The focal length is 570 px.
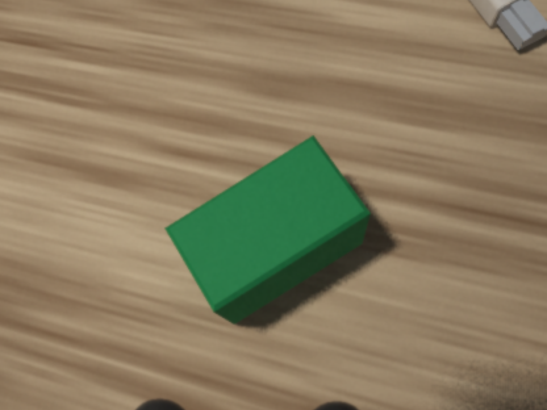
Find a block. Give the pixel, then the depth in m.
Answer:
[270, 230], 0.176 m

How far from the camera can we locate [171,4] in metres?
0.26

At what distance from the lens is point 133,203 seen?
230 mm

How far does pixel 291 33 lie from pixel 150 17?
65 mm

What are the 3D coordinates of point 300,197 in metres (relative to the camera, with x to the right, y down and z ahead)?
(0.008, -0.002, 0.178)

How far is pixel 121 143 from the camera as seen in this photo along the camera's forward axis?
239 millimetres

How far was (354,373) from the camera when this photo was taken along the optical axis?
20.4 cm

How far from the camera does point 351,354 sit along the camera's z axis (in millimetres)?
206

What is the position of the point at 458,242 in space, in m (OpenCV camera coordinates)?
(0.068, 0.014, 0.215)

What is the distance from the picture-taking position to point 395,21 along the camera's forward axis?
0.800 feet

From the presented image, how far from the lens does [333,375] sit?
0.671 ft

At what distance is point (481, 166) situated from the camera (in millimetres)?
222
